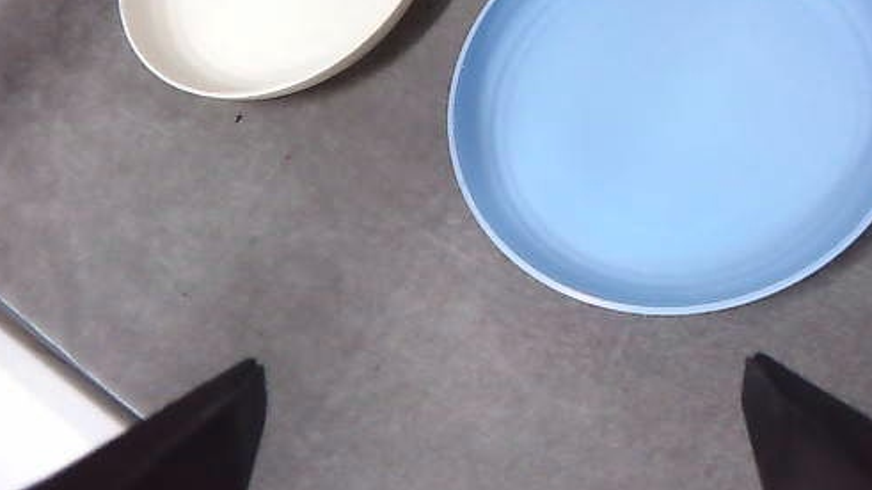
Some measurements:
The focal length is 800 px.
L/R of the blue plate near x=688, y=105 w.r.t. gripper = right
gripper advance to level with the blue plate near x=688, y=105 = 248 millimeters
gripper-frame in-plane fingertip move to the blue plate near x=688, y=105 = 83 millimeters to the right; 23 millimeters down
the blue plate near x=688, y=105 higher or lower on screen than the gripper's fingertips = higher
